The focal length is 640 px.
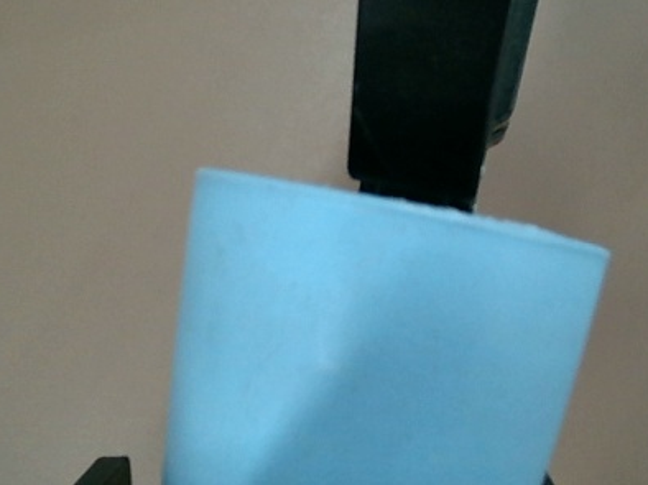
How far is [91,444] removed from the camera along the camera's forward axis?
1.768 ft

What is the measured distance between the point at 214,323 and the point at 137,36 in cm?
53.6

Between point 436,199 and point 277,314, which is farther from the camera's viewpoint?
point 436,199

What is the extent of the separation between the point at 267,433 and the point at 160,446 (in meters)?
0.473

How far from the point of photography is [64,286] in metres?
0.555

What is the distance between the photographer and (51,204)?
564mm

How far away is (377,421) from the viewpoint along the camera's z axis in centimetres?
10.5

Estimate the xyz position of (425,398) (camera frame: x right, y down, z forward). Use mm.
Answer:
(17, 26, 104)

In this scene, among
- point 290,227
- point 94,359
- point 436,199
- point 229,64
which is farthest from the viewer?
point 229,64

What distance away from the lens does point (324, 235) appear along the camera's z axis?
0.098 metres

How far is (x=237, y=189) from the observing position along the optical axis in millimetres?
105

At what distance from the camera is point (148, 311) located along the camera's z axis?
1.818 feet

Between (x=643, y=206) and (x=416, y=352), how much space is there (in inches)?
21.84

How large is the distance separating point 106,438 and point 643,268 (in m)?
0.498

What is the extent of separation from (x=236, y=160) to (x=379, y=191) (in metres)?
0.419

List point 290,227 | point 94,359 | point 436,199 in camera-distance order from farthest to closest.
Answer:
point 94,359 > point 436,199 > point 290,227

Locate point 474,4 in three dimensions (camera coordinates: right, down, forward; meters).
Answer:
(0.033, -0.052, 0.139)

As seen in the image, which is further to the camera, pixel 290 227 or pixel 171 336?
pixel 171 336

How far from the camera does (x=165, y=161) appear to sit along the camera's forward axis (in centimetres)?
57.1

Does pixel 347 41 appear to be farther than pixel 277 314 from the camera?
Yes

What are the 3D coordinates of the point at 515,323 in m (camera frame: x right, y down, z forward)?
(0.032, 0.013, 0.103)

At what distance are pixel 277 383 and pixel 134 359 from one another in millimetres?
475

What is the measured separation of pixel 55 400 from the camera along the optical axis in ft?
1.781
